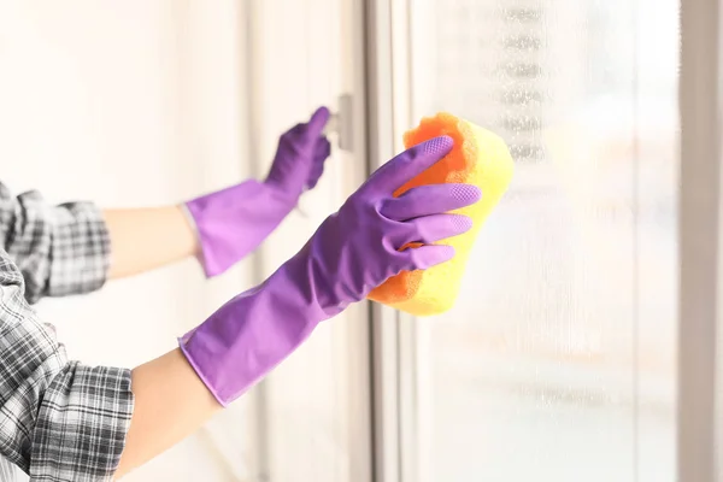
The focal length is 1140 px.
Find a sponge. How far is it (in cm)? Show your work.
Position in the image: (454, 168)
Endpoints: (416, 315), (476, 127)
Apparent span = sqrt((476 - 416)^2 + (315 - 127)^2) = 197 px
Physical span ≈ 17.2 cm
Depth = focal length * physical span / apparent span = 1140 * 17.2 / 197 = 99.5 cm
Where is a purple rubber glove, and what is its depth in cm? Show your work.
Position in the image: (331, 272)
Endpoints: (201, 376), (450, 147)
Apparent span = sqrt((450 - 201)^2 + (376 - 147)^2) = 338 px
Physical span ≈ 28.0 cm
Depth = focal length * physical span / apparent span = 1140 * 28.0 / 338 = 94.4 cm
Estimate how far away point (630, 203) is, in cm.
102.8
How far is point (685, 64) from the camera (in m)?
0.940
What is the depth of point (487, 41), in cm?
122.2
